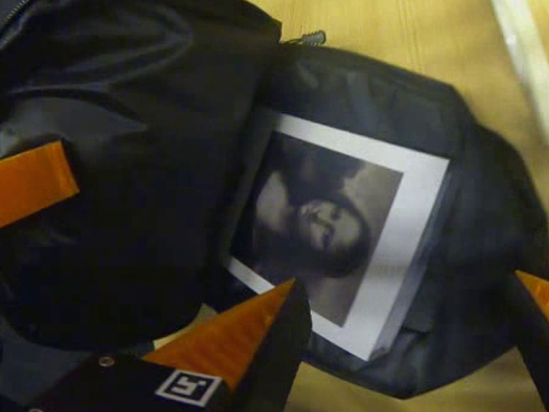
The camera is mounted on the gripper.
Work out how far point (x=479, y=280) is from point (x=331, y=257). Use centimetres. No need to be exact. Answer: approx 10 centimetres
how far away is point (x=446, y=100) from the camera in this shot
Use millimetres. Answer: Roughly 224 millimetres from the viewpoint.
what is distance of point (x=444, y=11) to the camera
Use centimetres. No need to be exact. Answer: It's about 27 centimetres away.
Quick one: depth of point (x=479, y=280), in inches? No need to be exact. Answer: Close to 8 inches.
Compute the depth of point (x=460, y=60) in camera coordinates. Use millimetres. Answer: About 254 millimetres from the camera.
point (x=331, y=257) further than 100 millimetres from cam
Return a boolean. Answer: true
